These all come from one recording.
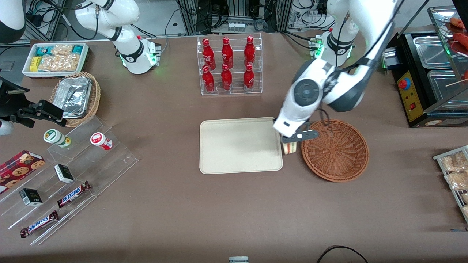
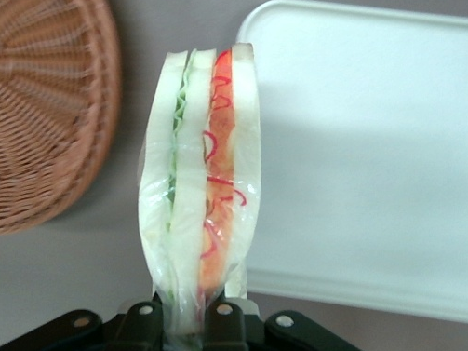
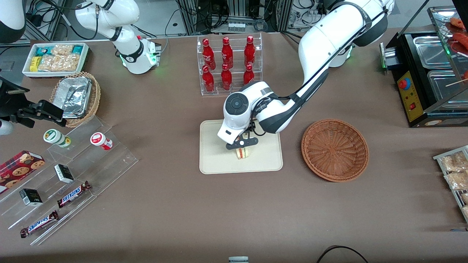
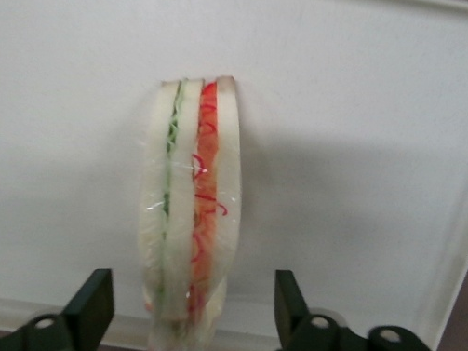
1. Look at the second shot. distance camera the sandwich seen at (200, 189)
14.9 cm.
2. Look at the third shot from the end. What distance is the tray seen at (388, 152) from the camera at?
Depth: 31.7 cm.
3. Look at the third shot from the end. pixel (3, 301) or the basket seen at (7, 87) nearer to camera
The basket seen at (7, 87) is nearer the lens.
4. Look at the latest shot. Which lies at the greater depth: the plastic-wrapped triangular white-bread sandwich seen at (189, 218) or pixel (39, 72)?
Pixel (39, 72) is more distant.
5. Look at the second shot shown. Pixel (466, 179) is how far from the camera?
Close to 32.1 cm.
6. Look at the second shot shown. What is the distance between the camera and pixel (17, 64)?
Roughly 29.6 cm.
